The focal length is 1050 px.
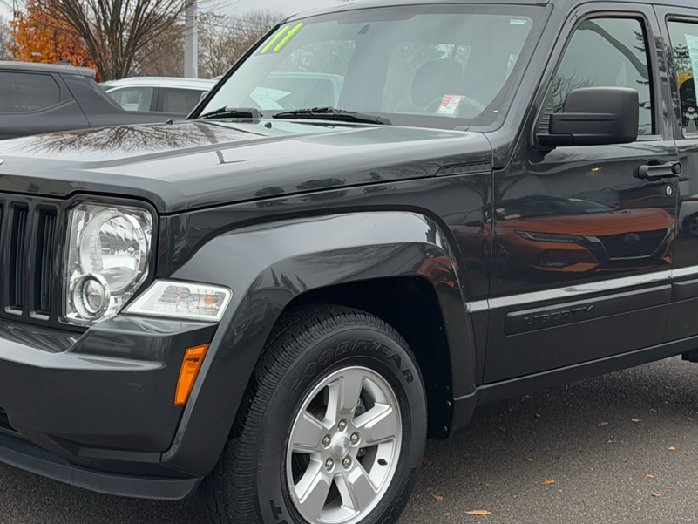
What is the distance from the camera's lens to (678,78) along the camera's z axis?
4580 mm

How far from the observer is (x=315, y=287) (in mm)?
3090

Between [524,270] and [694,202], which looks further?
[694,202]

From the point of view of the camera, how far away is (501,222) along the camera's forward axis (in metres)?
3.70

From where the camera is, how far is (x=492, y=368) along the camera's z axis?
12.4 ft

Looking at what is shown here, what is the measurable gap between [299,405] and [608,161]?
172 cm

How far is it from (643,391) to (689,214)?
157 centimetres

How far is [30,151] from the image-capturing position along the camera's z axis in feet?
11.2

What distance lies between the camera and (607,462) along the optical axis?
179 inches

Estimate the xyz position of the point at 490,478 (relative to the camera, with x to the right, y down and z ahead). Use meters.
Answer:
(0.58, 0.89, 4.28)

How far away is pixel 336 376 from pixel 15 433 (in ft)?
3.15

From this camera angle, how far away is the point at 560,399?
18.2 ft

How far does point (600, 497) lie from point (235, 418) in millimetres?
1767

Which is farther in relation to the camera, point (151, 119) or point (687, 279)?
point (151, 119)

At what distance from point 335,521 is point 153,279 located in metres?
1.02

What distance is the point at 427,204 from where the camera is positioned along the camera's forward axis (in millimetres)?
3463

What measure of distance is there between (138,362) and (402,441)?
1.03 meters

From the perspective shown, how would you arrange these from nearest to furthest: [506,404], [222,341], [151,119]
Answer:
[222,341], [506,404], [151,119]

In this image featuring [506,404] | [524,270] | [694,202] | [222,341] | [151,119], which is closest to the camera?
[222,341]

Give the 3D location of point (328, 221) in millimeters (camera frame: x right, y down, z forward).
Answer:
(-63, -121, 3181)

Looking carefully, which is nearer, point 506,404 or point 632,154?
point 632,154

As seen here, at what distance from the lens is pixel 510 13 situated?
4.19 m

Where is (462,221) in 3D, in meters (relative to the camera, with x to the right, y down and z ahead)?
(0.38, -0.14, 3.57)
